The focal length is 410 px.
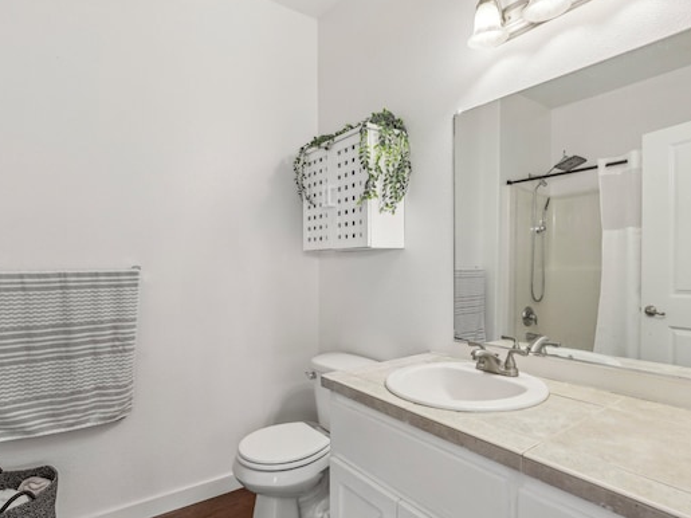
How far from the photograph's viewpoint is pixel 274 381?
2333 mm

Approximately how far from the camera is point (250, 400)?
88.3 inches

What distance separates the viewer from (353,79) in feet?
7.34

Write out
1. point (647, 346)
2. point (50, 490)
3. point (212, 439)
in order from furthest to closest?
1. point (212, 439)
2. point (50, 490)
3. point (647, 346)

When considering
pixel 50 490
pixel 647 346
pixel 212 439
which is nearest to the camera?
pixel 647 346

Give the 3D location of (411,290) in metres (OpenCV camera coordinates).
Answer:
(0.30, 0.14, 1.88)

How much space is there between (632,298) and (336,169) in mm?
1303

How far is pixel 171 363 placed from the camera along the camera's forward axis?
6.57 ft

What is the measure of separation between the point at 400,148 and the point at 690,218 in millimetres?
1071

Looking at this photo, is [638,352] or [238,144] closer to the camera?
[638,352]

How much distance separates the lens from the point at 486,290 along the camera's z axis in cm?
158

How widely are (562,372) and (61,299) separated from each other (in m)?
1.90

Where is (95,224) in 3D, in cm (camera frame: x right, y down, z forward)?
(-110, -15, 183)

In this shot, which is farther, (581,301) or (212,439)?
(212,439)

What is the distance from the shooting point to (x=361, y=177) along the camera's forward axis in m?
1.82

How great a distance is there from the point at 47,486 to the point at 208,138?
163cm

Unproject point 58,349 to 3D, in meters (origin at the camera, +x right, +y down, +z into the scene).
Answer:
(-1.17, 0.37, 1.68)

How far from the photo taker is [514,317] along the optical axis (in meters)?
1.48

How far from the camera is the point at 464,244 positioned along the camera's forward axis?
1.65 meters

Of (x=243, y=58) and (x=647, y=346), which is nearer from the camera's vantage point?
(x=647, y=346)

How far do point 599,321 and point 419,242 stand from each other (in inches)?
31.2

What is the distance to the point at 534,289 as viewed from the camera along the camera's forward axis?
4.65 feet

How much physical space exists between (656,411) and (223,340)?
71.3 inches
